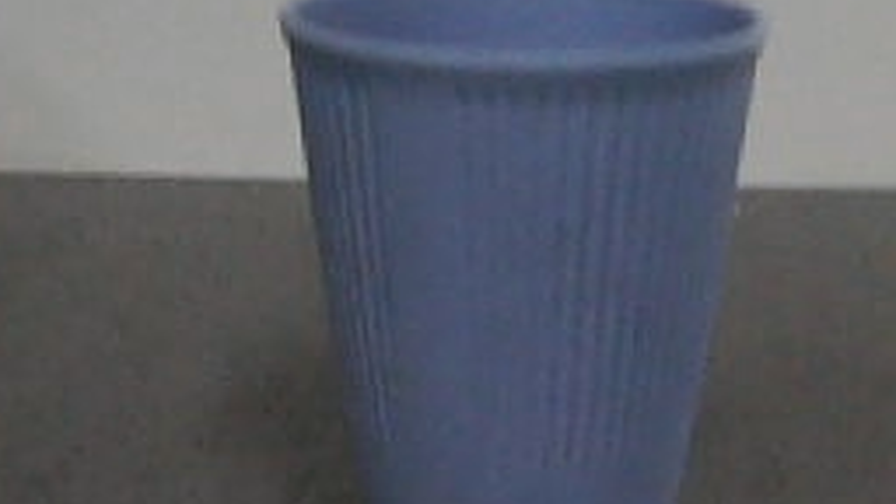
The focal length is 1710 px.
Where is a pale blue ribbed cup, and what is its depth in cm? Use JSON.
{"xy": [523, 138], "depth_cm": 24.7}
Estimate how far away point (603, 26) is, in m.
0.298
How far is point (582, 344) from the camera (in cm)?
26.9
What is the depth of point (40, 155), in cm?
57.0
